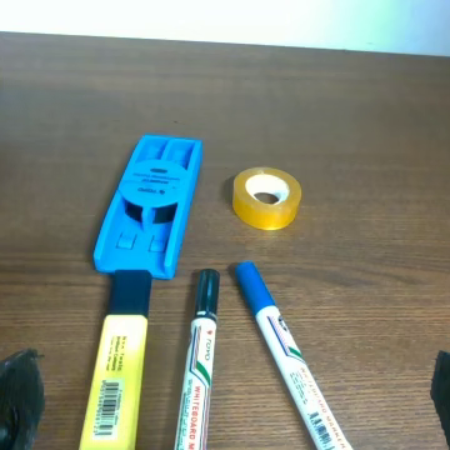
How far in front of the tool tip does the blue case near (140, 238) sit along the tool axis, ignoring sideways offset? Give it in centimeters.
Looks like 18.5 cm.
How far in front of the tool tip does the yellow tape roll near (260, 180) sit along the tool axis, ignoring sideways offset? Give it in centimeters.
Looks like 24.9 cm.
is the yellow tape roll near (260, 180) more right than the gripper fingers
yes
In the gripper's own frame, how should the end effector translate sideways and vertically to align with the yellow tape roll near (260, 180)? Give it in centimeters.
Move 1.4 cm right and 3.6 cm down.
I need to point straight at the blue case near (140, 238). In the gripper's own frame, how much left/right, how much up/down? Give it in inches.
It's 2.9 in left and 2.3 in down in the gripper's frame.
